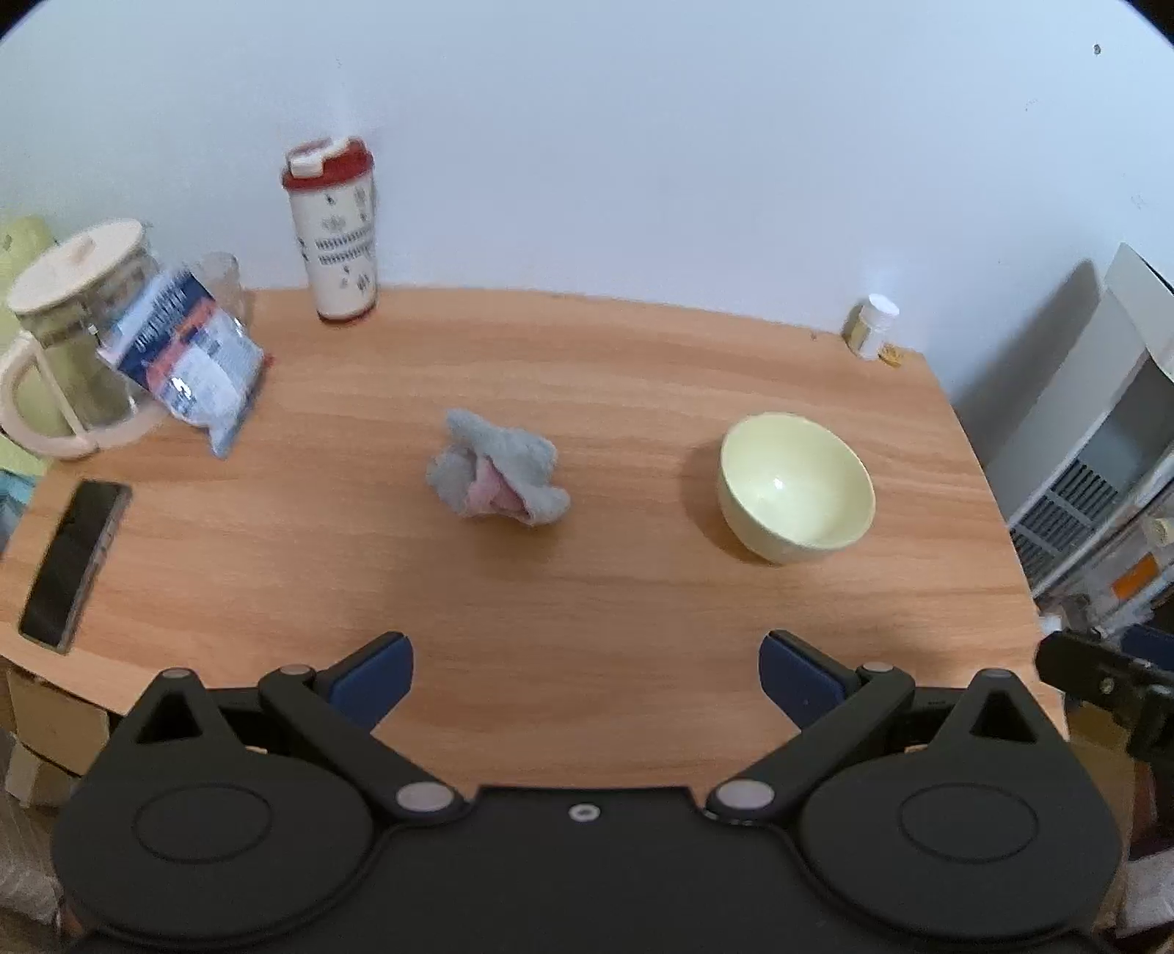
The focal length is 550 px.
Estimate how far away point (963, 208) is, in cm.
41.4
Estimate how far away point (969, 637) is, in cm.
35.0
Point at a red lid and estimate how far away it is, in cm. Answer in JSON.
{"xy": [320, 164], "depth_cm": 35.4}
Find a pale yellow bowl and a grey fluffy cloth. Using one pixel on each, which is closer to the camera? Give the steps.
Pale yellow bowl: at (797, 494), depth ≈ 39.6 cm
Grey fluffy cloth: at (491, 468), depth ≈ 34.7 cm
Depths: 34.7 < 39.6
Closer to the camera: grey fluffy cloth
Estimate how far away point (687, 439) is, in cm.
44.2
